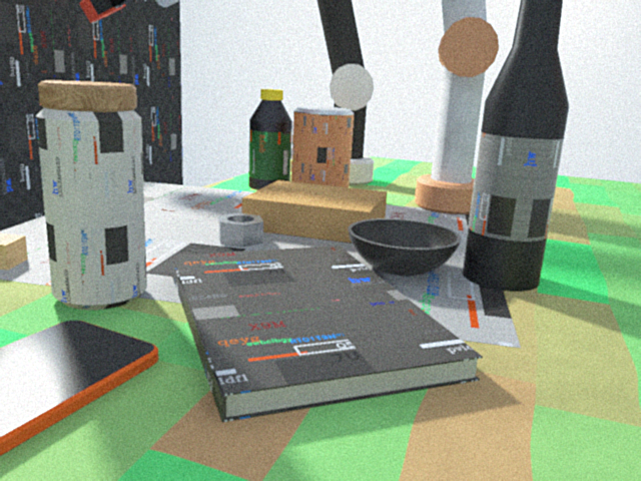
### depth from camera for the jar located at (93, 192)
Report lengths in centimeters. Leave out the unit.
33.7

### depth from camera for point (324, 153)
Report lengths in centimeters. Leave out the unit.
68.1

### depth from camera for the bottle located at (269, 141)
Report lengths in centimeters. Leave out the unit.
72.9

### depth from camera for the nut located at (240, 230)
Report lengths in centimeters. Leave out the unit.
50.3

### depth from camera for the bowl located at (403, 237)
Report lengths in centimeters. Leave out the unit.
50.5

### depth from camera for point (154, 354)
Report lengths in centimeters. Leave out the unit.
29.8

